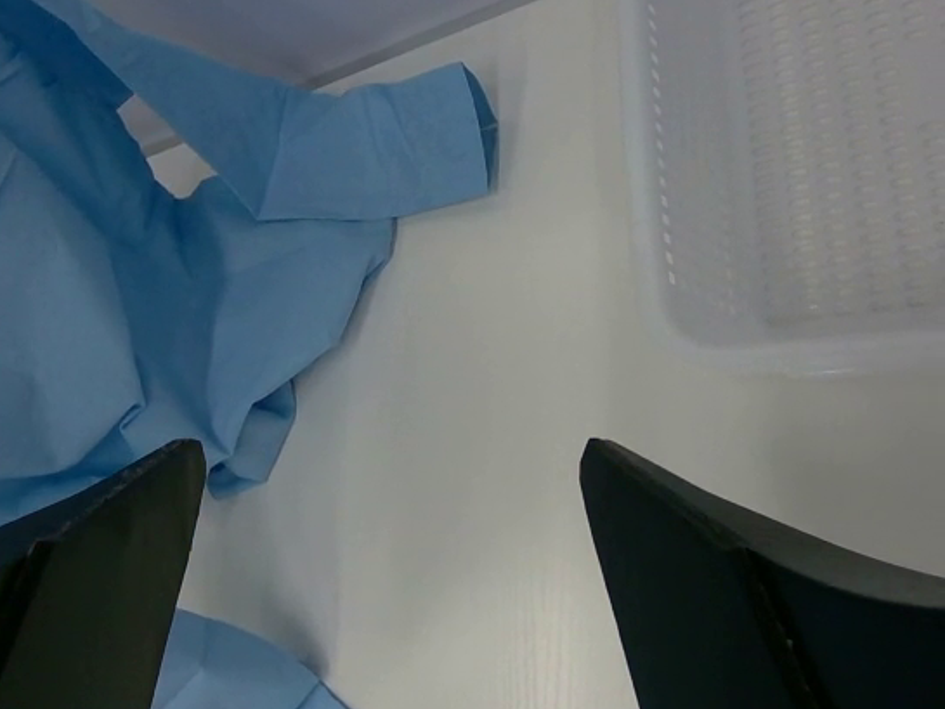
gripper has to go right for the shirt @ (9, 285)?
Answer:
no
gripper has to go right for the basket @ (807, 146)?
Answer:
yes
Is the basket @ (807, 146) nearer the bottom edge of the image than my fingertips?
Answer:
No.
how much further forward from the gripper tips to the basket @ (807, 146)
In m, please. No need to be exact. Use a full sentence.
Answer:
The along-axis distance from the fingertips to the basket @ (807, 146) works out to 0.27m.
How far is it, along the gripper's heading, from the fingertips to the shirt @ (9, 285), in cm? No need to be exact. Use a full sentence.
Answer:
Depth-wise, along the approach, the shirt @ (9, 285) lies in front of the fingers by 23cm.
